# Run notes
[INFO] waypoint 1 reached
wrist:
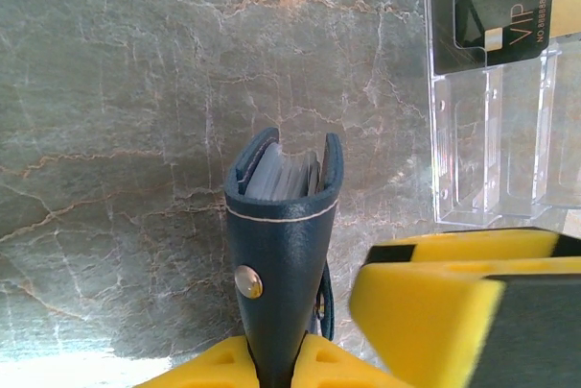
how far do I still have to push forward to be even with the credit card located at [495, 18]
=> 0.165 m
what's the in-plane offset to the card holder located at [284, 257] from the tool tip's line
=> Right 0.002 m, then up 0.038 m
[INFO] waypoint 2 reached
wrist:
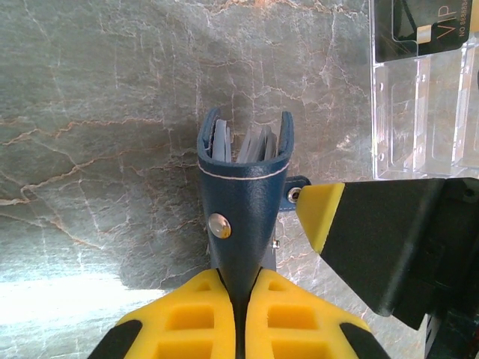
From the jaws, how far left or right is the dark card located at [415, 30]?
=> Right 0.123 m
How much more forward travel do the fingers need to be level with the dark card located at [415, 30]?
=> 0.164 m
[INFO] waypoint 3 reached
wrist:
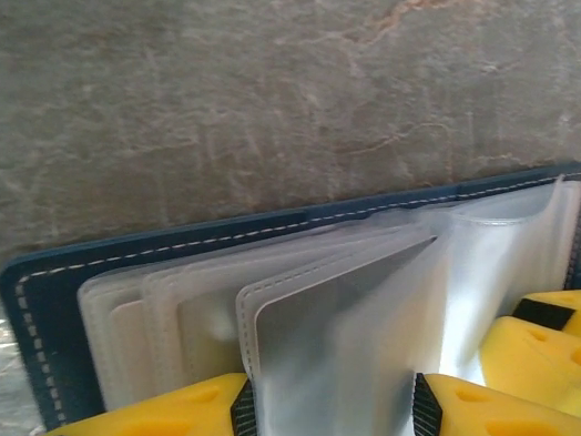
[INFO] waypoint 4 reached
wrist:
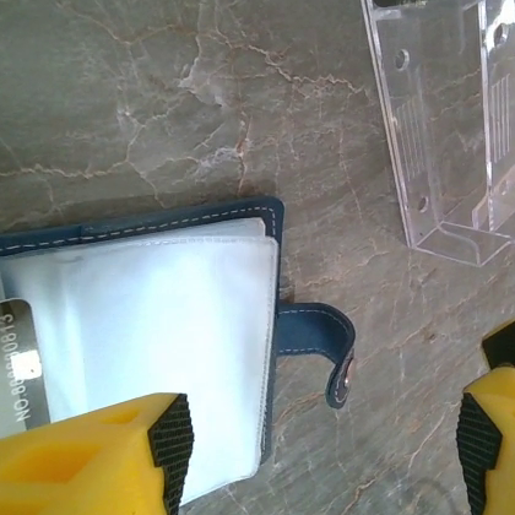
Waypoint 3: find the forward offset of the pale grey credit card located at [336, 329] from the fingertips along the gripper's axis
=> 0.012 m
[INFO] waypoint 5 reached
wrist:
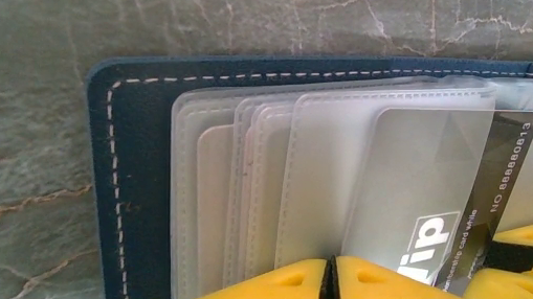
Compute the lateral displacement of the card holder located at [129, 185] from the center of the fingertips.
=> Left 0.035 m
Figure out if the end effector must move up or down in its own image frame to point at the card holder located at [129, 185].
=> Up
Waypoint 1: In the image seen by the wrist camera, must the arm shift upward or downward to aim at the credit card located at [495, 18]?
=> Up
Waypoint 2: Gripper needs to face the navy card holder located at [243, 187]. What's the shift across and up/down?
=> Right 0.001 m, then up 0.043 m
